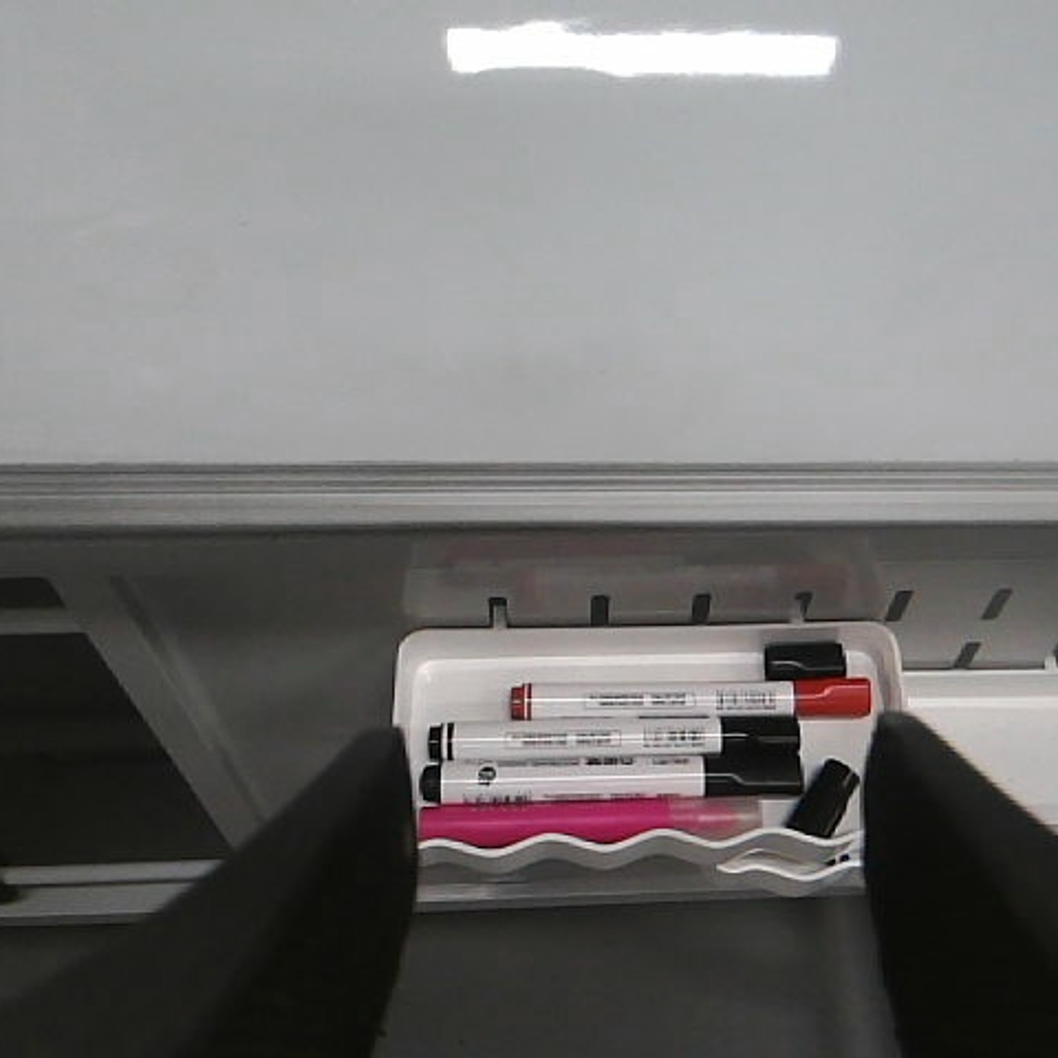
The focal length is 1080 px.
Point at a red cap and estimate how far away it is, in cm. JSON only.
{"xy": [818, 695], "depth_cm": 42.8}
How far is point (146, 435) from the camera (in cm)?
28.8
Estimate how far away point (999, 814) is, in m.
0.092
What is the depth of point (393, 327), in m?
0.282
